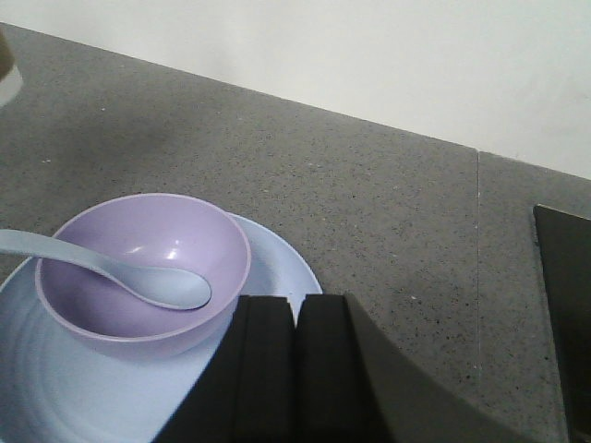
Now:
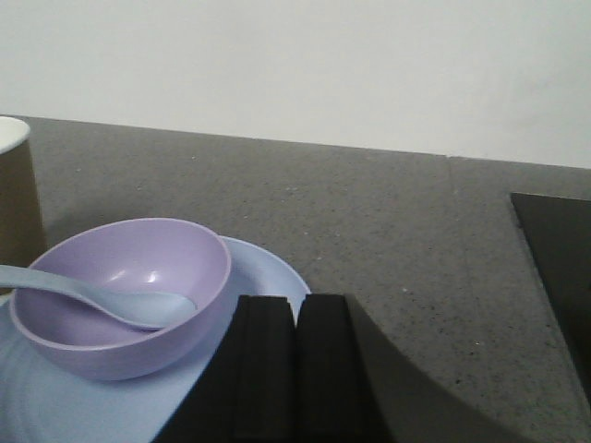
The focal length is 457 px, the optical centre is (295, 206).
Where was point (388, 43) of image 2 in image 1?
[441, 24]
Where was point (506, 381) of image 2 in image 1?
[496, 410]
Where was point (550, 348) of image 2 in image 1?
[544, 382]
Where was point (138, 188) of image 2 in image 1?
[160, 141]
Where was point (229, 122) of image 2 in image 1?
[259, 77]
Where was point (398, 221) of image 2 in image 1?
[417, 219]
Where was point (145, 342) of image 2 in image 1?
[164, 339]
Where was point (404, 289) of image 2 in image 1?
[413, 296]
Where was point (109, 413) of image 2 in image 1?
[121, 389]
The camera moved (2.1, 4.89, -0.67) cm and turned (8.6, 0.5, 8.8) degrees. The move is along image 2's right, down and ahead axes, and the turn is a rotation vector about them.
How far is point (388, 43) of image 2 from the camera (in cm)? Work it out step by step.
Same point in image 1: (441, 24)
Lens distortion: small
With the camera's turn undone = (441, 24) rotated by (-8.6, -0.5, -8.8) degrees = (407, 81)
Shift in y = 81 - 43 = 38 px
Pixels from centre = 81 - 206 = -125 px
Depth = (focal length * move down - pixels from centre * move ahead) / shift = (457 * 4.89 - (-125) * (-0.67)) / 38 = (2234.73 - 83.75) / 38 = 2150.98 / 38 = 56.6 cm
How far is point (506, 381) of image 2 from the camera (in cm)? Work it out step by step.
Same point in image 1: (496, 410)
Lens distortion: small
With the camera's turn undone = (496, 410) rotated by (-8.6, -0.5, -8.8) degrees = (543, 461)
Shift in y = 461 - 381 = 80 px
Pixels from centre = 461 - 206 = 255 px
Depth = (focal length * move down - pixels from centre * move ahead) / shift = (457 * 4.89 - 255 * (-0.67)) / 80 = (2234.73 - (-170.85)) / 80 = 2405.58 / 80 = 30.1 cm
